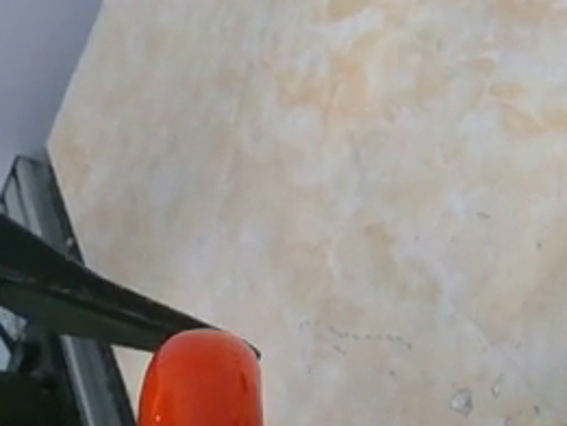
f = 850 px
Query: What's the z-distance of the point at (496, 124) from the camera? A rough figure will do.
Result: ~0.29 m
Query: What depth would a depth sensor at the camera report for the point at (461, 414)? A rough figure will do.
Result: ~0.27 m
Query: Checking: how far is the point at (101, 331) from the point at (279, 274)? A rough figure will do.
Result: ~0.17 m
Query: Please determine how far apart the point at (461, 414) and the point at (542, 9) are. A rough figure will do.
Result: ~0.13 m
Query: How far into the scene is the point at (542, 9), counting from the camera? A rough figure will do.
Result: ~0.29 m
